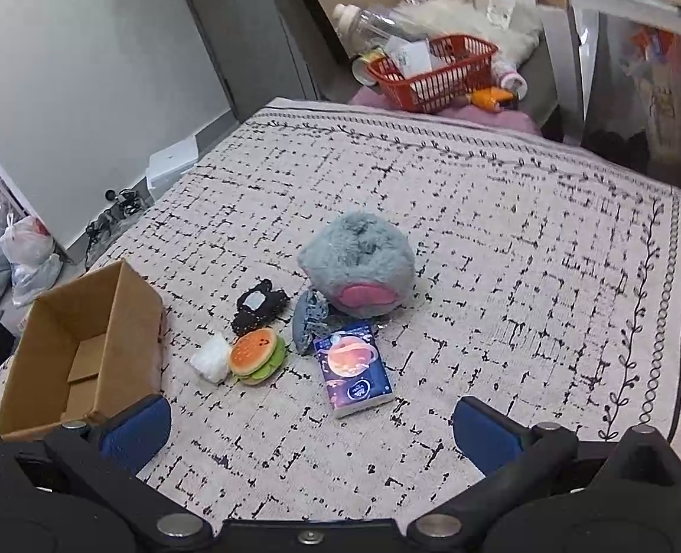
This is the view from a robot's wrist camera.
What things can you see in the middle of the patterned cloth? Fluffy plush, toy burger, tissue pack, small black item, white item, blue-grey item
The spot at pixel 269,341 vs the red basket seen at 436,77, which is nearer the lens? The spot at pixel 269,341, I think.
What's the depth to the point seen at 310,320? 38.3 centimeters or so.
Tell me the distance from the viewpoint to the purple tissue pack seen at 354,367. Close to 35.6 centimeters.
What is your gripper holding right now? Nothing
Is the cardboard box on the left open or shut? The cardboard box is open at the top.
